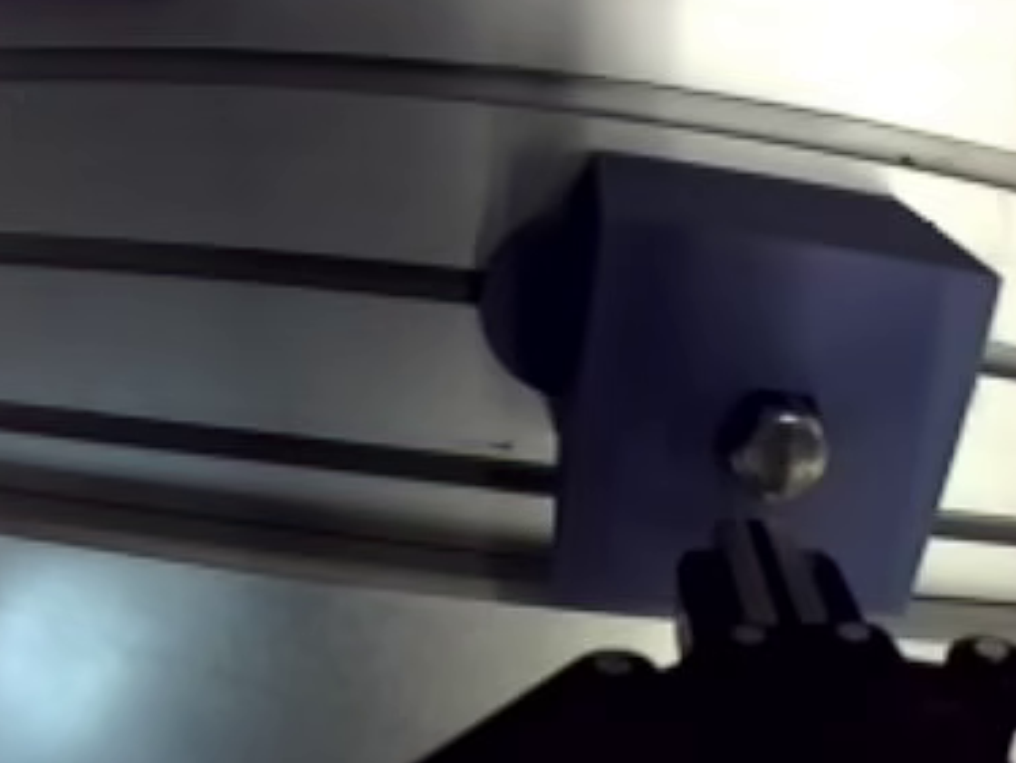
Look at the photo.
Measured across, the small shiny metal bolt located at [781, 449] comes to 1.9 centimetres.
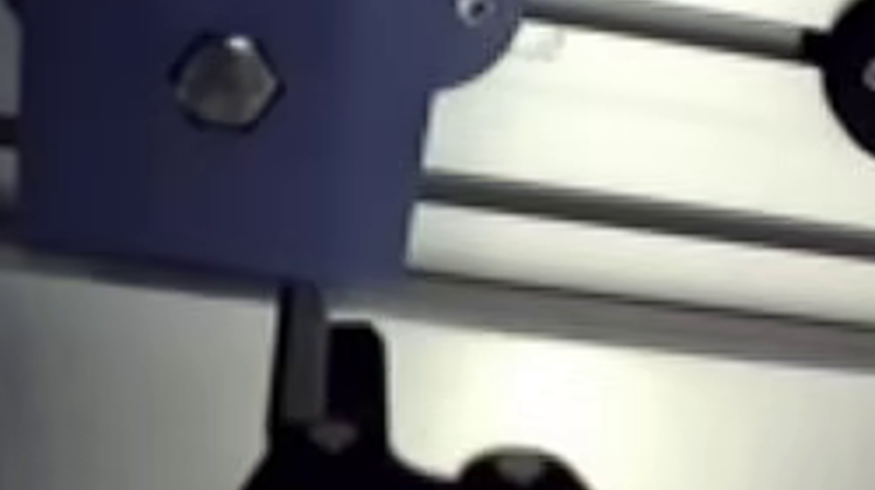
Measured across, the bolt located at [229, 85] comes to 1.7 centimetres.
